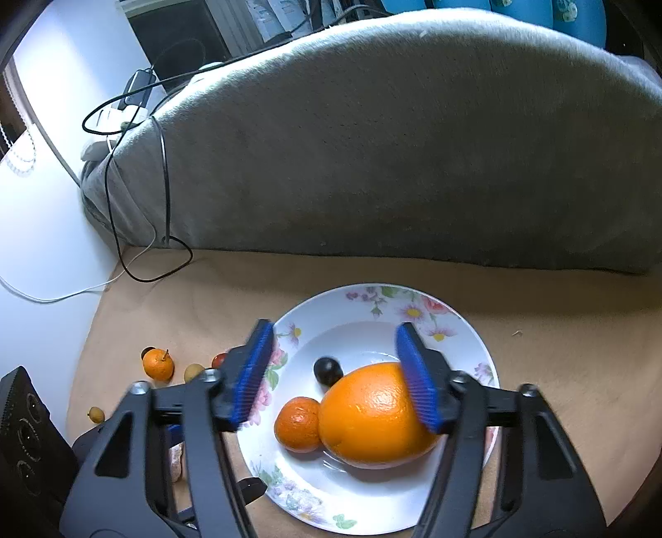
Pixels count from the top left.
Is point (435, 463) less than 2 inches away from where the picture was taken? No
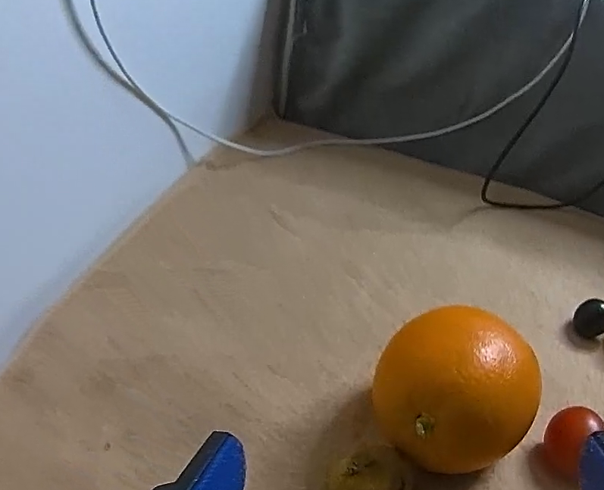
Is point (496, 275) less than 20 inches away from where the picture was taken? Yes
